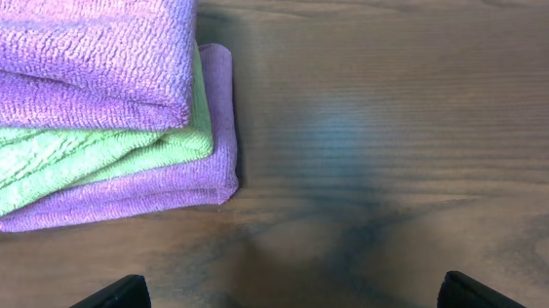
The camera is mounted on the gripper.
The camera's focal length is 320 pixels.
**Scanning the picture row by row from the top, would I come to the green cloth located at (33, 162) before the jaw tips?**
yes

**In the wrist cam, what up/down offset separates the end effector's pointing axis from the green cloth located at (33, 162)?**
up: 1.1 centimeters

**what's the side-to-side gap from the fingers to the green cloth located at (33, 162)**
left: 12.3 centimeters

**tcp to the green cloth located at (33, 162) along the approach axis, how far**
6.9 centimeters

